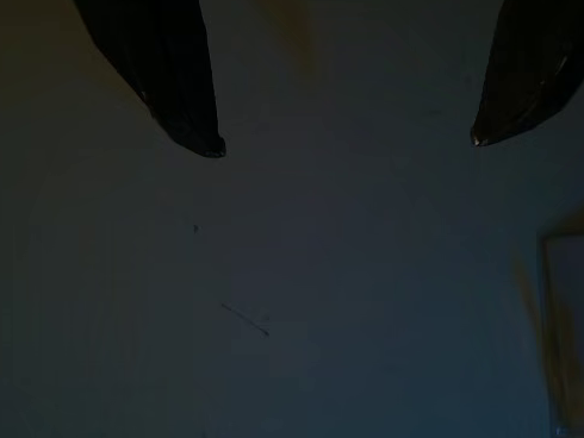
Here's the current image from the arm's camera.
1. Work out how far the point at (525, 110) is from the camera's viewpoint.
0.090 m from the camera.
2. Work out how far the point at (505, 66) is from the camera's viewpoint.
0.094 m from the camera.
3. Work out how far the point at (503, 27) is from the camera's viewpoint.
0.093 m from the camera.
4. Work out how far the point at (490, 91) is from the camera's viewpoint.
0.104 m from the camera.
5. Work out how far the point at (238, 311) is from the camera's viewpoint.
0.167 m from the camera.
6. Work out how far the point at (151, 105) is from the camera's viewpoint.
0.087 m from the camera.
